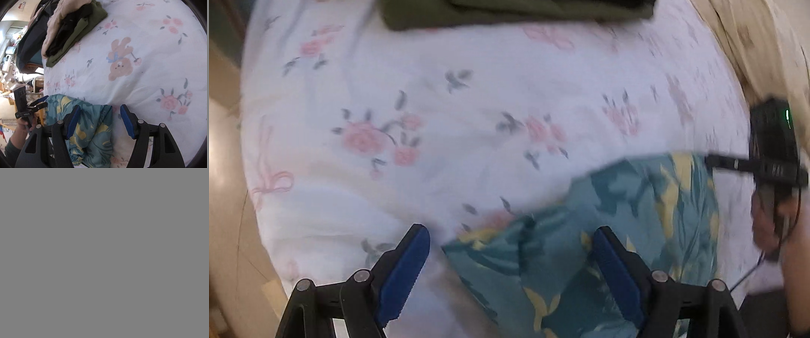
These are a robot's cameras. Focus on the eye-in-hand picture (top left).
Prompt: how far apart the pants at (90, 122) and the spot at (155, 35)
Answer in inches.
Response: 6.3 in

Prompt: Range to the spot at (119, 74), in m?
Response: 0.117 m

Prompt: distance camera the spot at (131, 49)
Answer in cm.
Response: 10.4 cm

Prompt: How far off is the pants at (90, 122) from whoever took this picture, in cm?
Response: 10.5 cm

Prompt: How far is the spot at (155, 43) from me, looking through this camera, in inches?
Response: 3.1 in

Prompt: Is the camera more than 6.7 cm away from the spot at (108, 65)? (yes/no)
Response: yes

